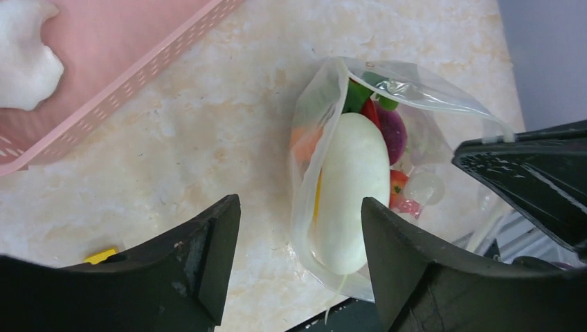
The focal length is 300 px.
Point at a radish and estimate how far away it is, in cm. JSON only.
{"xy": [355, 166], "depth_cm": 21.7}
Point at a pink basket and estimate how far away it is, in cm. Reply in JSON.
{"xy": [117, 39], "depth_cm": 27.8}
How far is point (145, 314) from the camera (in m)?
0.064
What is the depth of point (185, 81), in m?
0.303
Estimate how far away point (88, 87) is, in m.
0.268
